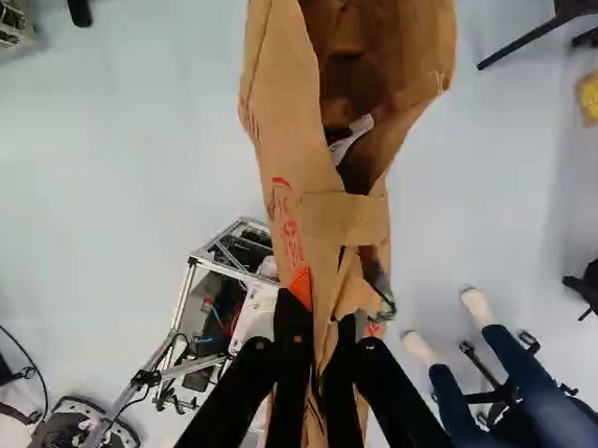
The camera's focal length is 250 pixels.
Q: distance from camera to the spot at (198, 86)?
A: 1115 mm
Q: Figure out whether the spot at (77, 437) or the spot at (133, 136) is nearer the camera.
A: the spot at (133, 136)
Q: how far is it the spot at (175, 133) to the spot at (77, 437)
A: 1830 mm
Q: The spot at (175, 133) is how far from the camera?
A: 1163 mm
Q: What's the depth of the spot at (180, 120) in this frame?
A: 1151 mm
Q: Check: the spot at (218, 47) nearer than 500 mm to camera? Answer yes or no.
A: no
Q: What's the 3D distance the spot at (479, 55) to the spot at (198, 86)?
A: 1192 mm
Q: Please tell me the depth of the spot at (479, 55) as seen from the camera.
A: 1020 mm
